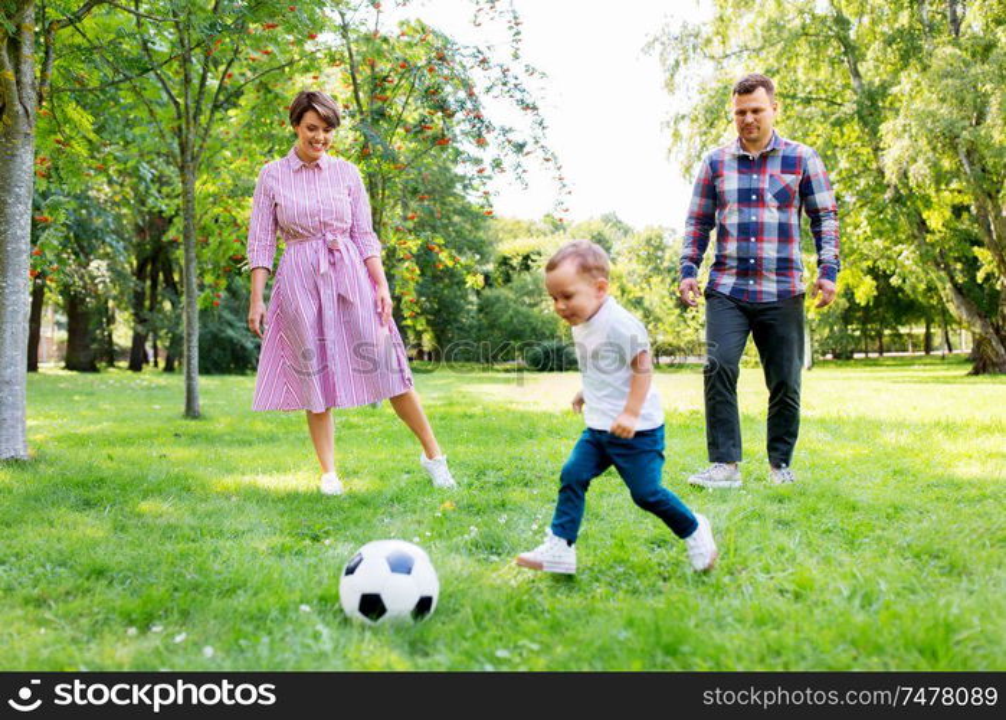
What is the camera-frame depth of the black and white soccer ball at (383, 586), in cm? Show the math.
Opposite edges: (338, 583), (440, 583)
True size parallel to the image plane ≈ 33.0 cm
Size in pixels = 440 − 338 = 102 px
Focal length ≈ 770 px
Distance from the camera = focal length × true size ÷ size in pixels = 770 × 33.0 ÷ 102 = 249.1 cm
